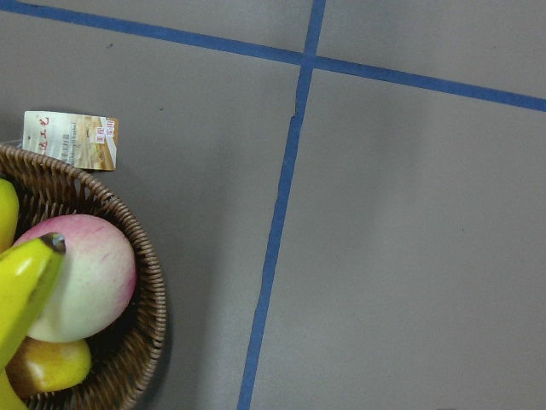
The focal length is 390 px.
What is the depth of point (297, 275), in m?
0.325
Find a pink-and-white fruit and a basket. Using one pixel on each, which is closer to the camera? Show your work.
Pink-and-white fruit: at (94, 290), depth ~ 24.5 cm
Basket: at (52, 188), depth ~ 29.9 cm
Depths: 24.5 < 29.9
Closer to the camera: pink-and-white fruit
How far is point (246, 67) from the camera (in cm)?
31.9
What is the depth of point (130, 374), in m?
0.290
